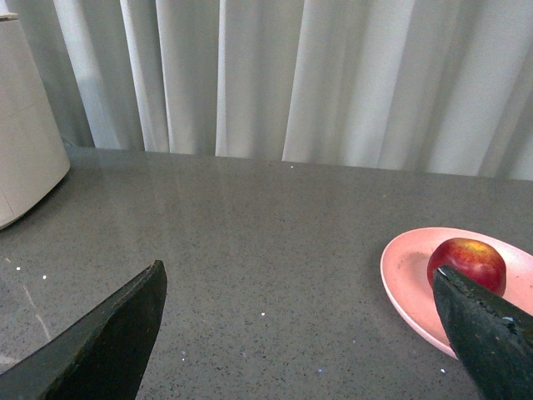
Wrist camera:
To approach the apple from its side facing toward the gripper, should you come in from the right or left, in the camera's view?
left

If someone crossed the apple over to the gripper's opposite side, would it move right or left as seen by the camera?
left

